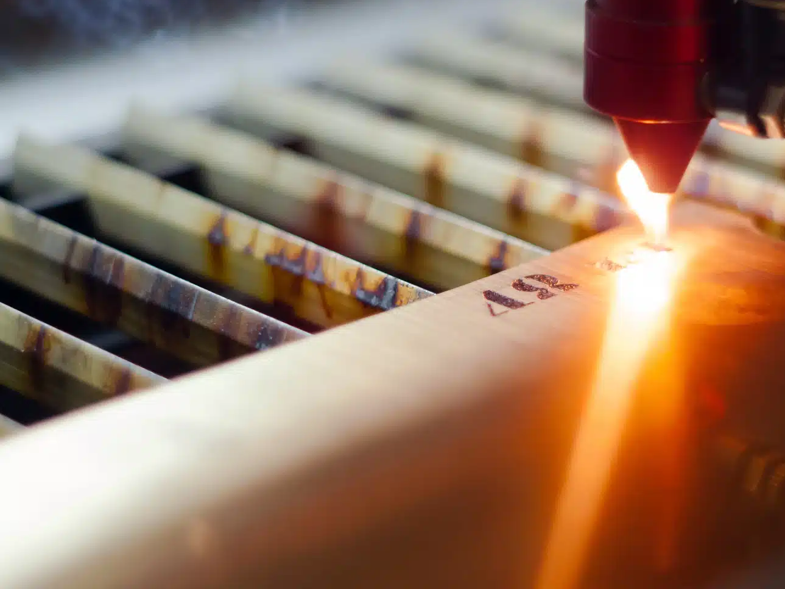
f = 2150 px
Input: Please report the distance between the lens and the black hose connector. Give it in centimeters. Round it.
Output: Its depth is about 39 centimeters.
Input: Estimate how far the red laser nozzle at <657, 56> lies from the black hose connector at <772, 78> in the physical scene. Give it in centimeters. Round it.
Output: 2 centimeters
Input: Straight-line distance, the conical nozzle tip at <662, 150> to the bright flame at <644, 200>? Give it in centimeters. Round it.
Output: It comes to 5 centimeters.
